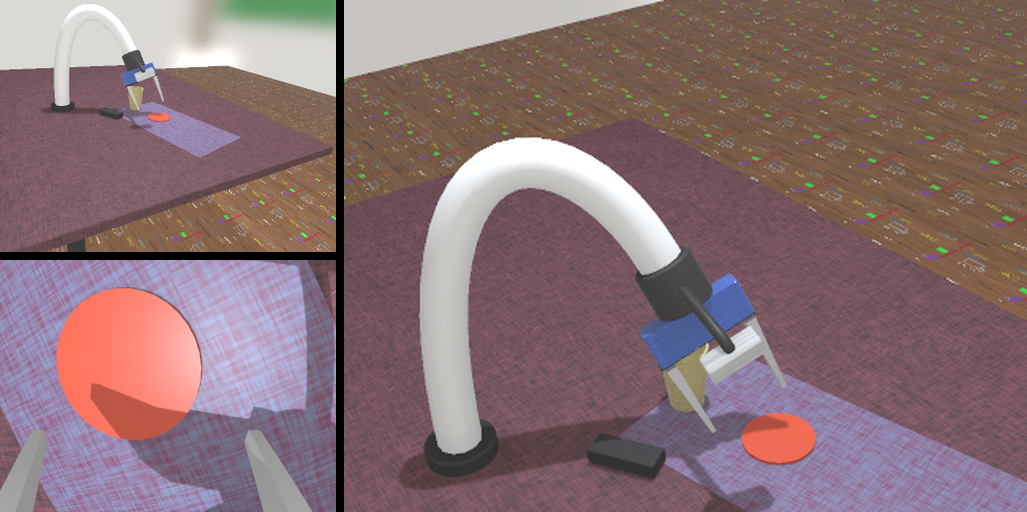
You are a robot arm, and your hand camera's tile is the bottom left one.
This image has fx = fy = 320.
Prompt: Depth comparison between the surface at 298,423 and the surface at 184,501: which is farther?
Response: the surface at 184,501

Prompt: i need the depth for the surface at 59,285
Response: ~7.2 inches

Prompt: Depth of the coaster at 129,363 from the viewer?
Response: ~7.1 inches

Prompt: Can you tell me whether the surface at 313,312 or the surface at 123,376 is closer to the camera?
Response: the surface at 313,312

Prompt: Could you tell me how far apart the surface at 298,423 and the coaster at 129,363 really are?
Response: ~4.0 inches

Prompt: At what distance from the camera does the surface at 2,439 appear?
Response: ~9.1 inches

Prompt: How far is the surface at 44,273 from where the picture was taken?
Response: ~7.2 inches

